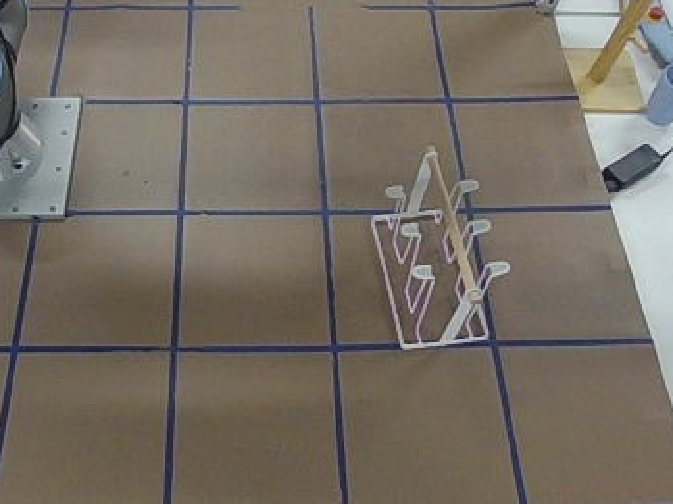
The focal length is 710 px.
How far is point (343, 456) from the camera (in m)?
0.980
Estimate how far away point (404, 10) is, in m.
1.407
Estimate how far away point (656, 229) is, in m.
1.242
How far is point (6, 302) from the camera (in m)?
1.098
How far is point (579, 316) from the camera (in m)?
1.082
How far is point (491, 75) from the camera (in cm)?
132.1
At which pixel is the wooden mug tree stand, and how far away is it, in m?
(600, 79), 1.397 m
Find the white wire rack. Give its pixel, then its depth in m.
(437, 279), 1.118 m
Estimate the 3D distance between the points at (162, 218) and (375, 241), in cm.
35.2
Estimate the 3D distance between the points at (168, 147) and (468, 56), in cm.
59.7
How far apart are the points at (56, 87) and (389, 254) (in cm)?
68.1
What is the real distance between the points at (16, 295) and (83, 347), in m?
0.145
